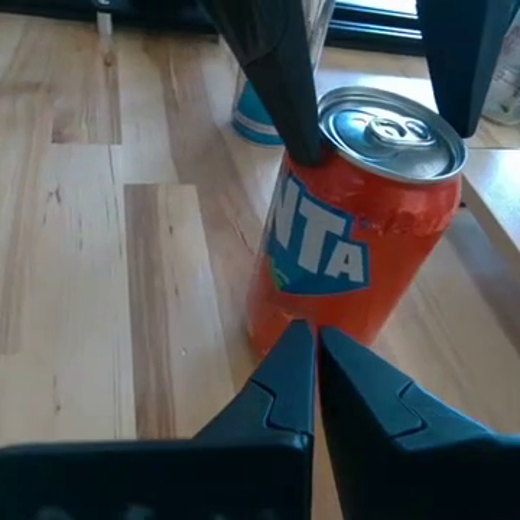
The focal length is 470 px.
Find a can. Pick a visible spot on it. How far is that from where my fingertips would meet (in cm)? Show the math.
Where the fingertips would meet: at (325, 341), depth ≈ 10.9 cm
Can: at (363, 208), depth ≈ 14.5 cm
Forward = object depth - fingertip depth = 14.5 - 10.9 = 3.6 cm
Right of the fingertips ≈ 1.5 cm
Down from the fingertips ≈ -3.5 cm
Total distance = √(forward² + right² + down²) = √(3.6² + 1.5² + (-3.5)²) = 5.2 cm
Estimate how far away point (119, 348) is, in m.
0.22
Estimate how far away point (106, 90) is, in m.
0.35
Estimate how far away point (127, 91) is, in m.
0.36
